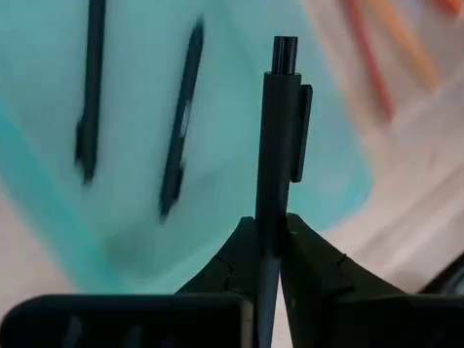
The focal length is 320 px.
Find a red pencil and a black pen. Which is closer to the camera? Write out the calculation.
Red pencil: pixel (355, 16), depth ≈ 26.6 cm
Black pen: pixel (174, 167), depth ≈ 23.1 cm
Depths: 23.1 < 26.6
Closer: black pen
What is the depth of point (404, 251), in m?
0.317
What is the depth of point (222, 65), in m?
0.234
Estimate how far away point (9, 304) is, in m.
0.206
